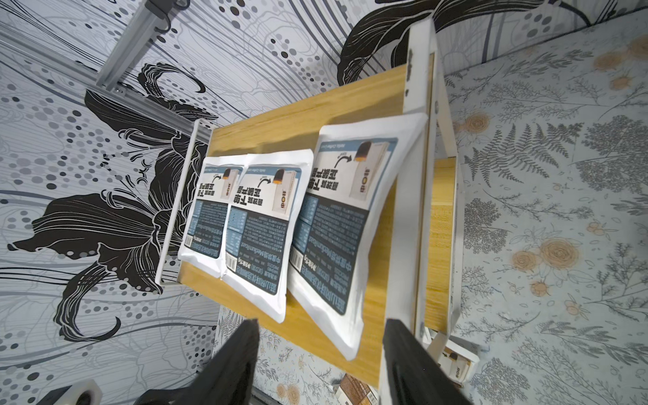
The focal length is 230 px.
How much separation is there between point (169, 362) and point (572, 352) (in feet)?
3.119

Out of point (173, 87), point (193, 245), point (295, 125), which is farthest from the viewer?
point (173, 87)

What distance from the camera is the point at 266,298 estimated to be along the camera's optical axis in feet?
0.590

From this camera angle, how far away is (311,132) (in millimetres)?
205

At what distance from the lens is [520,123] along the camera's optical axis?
0.391 meters

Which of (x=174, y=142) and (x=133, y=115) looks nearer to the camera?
(x=133, y=115)

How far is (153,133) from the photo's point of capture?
70.7cm

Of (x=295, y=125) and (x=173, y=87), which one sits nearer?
(x=295, y=125)

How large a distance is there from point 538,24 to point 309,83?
43.9 centimetres

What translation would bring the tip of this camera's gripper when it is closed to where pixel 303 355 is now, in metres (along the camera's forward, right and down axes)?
(0.447, -0.042, 0.290)

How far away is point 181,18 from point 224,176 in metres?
0.384

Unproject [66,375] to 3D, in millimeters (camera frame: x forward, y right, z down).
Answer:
(535, -603, 381)

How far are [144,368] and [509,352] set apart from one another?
89.1 cm

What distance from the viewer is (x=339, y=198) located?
15.0 cm

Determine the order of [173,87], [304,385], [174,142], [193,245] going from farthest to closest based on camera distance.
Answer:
[174,142] > [173,87] > [304,385] > [193,245]

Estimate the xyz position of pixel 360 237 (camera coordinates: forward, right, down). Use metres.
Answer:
(0.130, 0.023, 0.019)

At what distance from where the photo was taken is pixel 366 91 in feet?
0.583

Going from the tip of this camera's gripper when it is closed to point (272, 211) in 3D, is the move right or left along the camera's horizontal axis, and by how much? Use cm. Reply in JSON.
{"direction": "left", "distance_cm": 4.1}

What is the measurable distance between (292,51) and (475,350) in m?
0.621

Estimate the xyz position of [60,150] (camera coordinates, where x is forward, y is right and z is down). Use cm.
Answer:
(54.6, -62.8, -11.8)

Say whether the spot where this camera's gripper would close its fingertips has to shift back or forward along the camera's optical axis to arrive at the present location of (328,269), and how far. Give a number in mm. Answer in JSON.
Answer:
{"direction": "forward", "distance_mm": 48}

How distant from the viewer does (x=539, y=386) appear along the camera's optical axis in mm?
314

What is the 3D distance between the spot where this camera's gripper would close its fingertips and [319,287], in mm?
53

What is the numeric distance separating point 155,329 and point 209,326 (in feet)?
0.576

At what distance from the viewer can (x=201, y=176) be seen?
29.3 cm

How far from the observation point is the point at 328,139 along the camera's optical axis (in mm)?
177

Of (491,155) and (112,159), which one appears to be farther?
(112,159)
